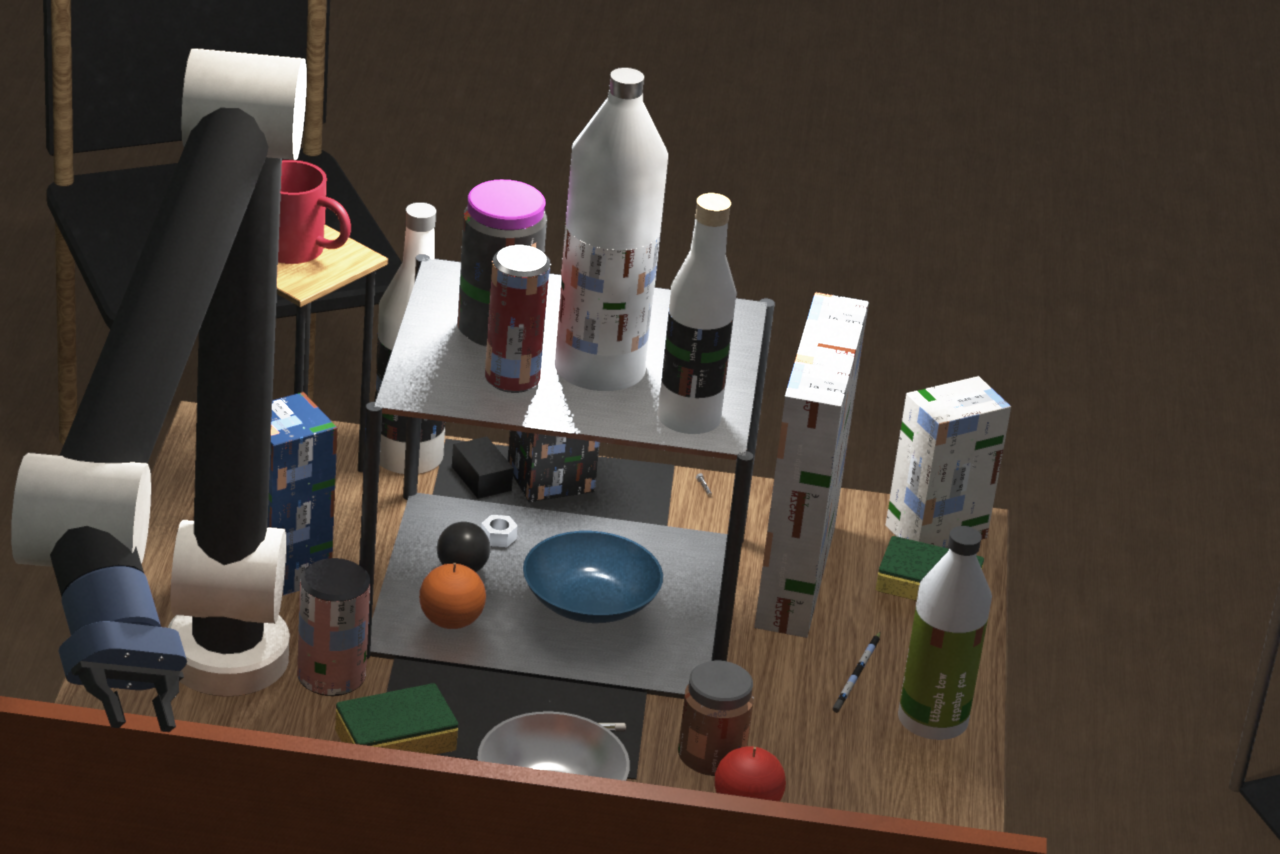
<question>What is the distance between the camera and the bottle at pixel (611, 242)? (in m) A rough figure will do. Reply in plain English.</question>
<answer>Depth: 2.9 meters.</answer>
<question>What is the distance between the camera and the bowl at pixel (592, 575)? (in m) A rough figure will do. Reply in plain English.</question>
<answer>Depth: 3.2 meters.</answer>
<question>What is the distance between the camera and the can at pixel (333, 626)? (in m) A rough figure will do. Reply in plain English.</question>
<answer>Depth: 2.9 meters.</answer>
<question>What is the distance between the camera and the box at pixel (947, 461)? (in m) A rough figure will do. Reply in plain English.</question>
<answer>Depth: 3.2 meters.</answer>
